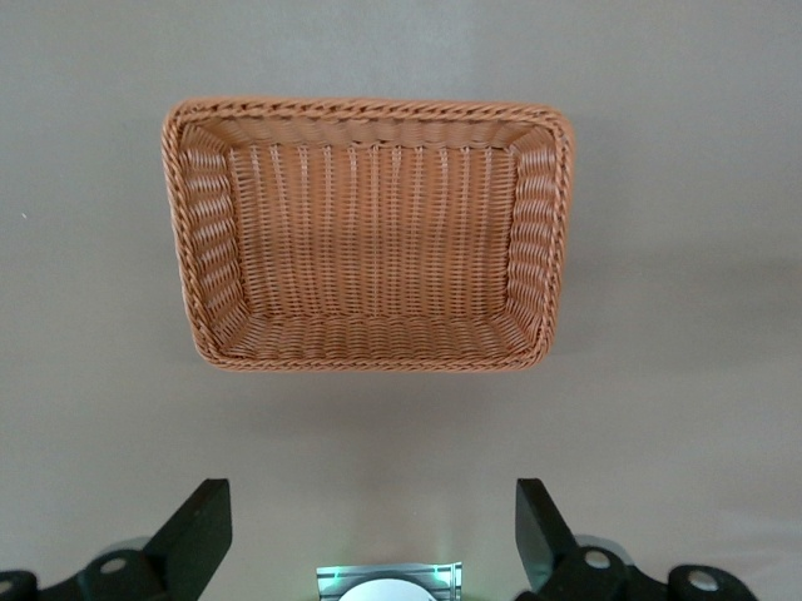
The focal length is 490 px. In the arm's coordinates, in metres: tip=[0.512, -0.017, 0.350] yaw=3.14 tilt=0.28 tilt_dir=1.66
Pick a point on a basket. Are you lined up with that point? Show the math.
Basket: pixel (370, 233)
Where the gripper would land: (384, 242)
Offset right in the picture ≈ -0.014 m
Offset up in the picture ≈ 0.010 m
Picture right, in the arm's axes = (cos(yaw), sin(yaw)) = (cos(3.14), sin(3.14)) = (-1.000, 0.002)
Picture up, in the arm's axes = (-sin(yaw), cos(yaw)) = (-0.002, -1.000)
Move = offset right × picture right + offset up × picture up = -0.014 × (-1.000, 0.002) + 0.010 × (-0.002, -1.000) = (0.014, -0.010) m
Goal = tip + move = (0.512, -0.017) + (0.014, -0.010) = (0.526, -0.027) m
Distance to move = √(0.014² + (-0.010)²) = 0.017 m
Lined up (within 0.02 m)? 0.017 < 0.02, so yes
